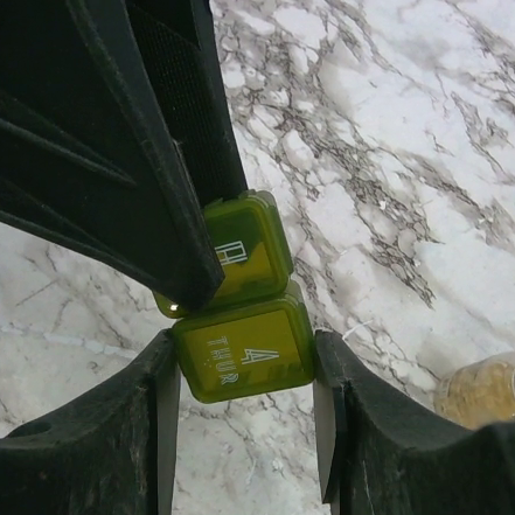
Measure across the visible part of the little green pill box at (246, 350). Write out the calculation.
Physical size ≈ 2.7 cm
Edge pixels: (234, 307), (259, 392)
Size in the image = √((259 − 234)² + (392 − 307)²) = 89 px
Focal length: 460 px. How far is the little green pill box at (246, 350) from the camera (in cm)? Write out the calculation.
Depth = focal length × physical size ÷ size in the image = 460 × 2.7 ÷ 89 = 14.0 cm
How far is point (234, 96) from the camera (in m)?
0.392
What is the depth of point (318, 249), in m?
0.351
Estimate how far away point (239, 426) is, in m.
0.298
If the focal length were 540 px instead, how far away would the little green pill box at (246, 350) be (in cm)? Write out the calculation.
Depth = focal length × physical size ÷ size in the image = 540 × 2.7 ÷ 89 = 16.4 cm
